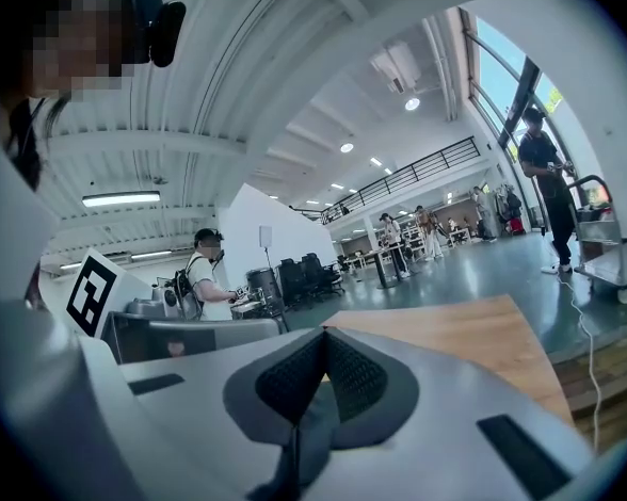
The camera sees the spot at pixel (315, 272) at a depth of 157.6 inches.
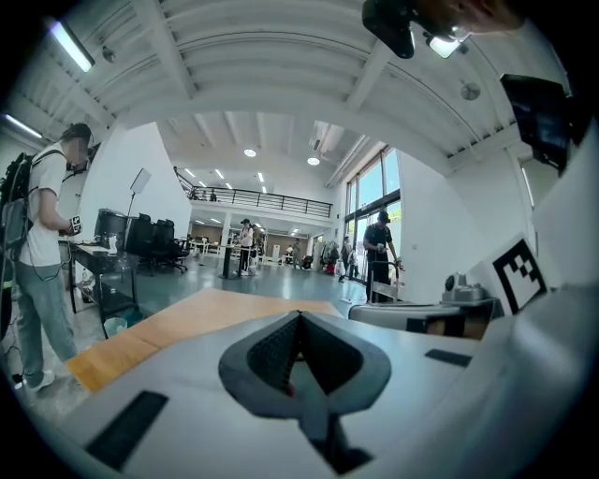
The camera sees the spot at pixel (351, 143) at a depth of 185.9 inches.
